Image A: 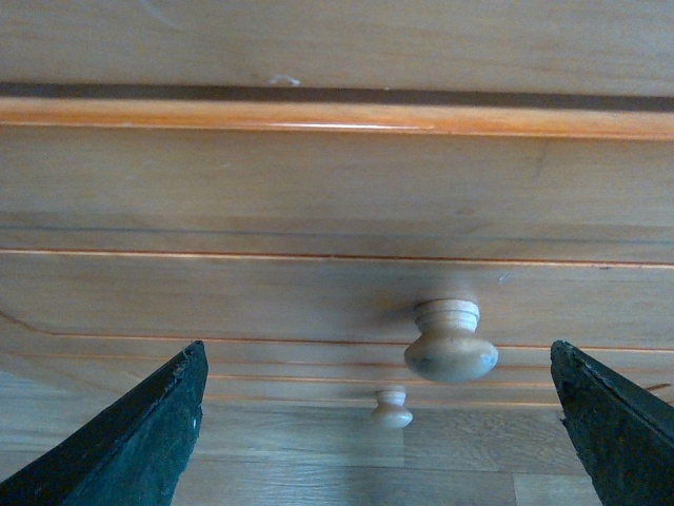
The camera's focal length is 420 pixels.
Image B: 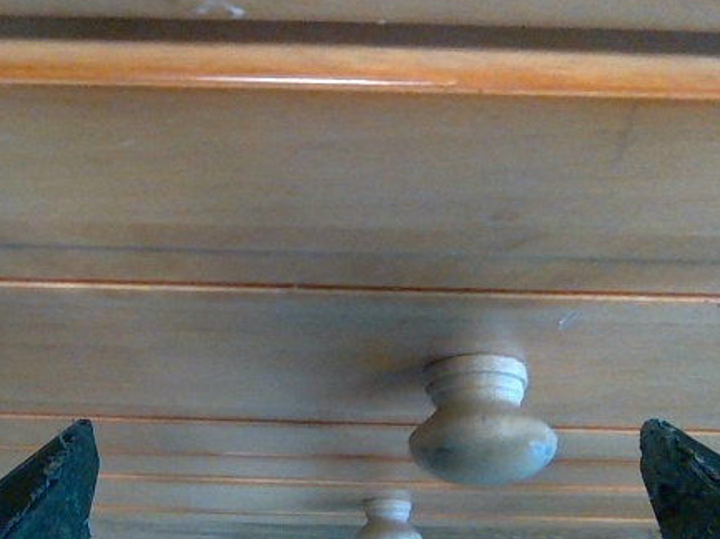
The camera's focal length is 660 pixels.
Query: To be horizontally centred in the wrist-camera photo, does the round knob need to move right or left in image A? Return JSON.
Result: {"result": "left"}
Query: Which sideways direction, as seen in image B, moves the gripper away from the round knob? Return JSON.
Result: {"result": "left"}
